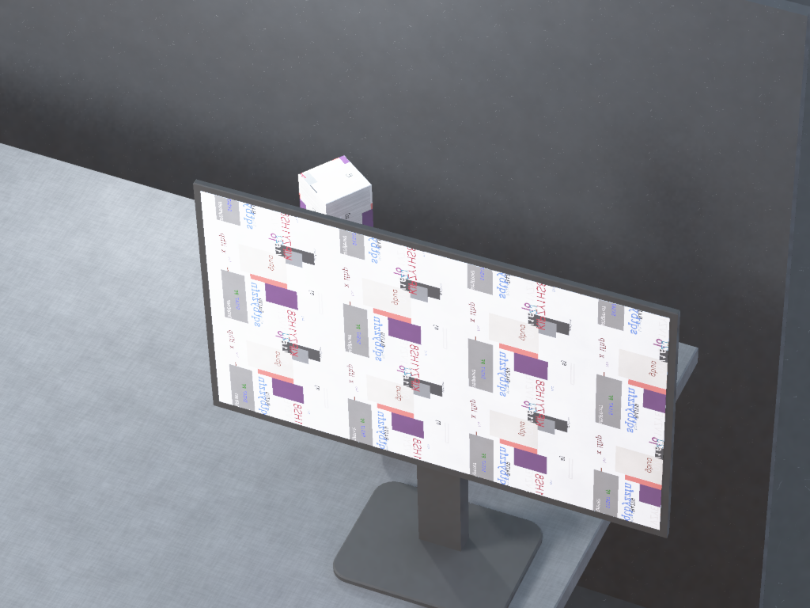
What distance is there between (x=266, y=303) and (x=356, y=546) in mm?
358

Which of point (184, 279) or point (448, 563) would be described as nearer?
point (448, 563)

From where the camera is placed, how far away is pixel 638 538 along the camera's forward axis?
491.7 cm

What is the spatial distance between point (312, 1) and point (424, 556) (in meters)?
0.973

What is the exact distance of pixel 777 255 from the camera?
14.439 ft

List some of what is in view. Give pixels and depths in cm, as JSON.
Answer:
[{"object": "monitor", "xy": [440, 387], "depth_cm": 364.0}]

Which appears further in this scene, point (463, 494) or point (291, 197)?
point (291, 197)

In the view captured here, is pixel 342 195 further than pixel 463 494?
Yes

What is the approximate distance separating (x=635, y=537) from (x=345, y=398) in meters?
1.296

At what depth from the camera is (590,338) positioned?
11.440 feet

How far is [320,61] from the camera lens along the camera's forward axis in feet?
14.871

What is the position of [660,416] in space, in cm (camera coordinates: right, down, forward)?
(28.2, 12.4, 352.4)

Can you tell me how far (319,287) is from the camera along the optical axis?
3.610 metres

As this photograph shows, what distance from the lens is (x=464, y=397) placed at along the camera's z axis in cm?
363.3

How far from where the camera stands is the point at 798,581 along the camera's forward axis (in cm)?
505.0

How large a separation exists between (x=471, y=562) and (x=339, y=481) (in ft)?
0.708

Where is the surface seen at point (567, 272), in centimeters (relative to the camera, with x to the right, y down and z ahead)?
(23.4, -4.5, 460.0)

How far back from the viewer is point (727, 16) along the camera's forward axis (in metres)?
4.160
